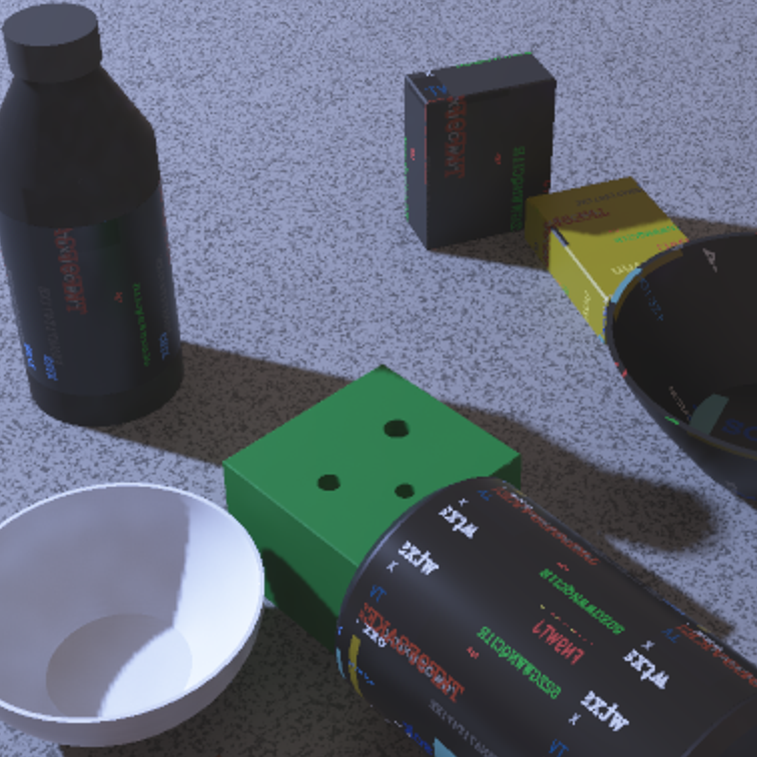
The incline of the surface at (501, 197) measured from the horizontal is 90°.
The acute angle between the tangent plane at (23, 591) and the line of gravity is 40°.
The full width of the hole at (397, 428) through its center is 1 centimetre.
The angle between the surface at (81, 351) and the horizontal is 90°.
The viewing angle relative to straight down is 50°.
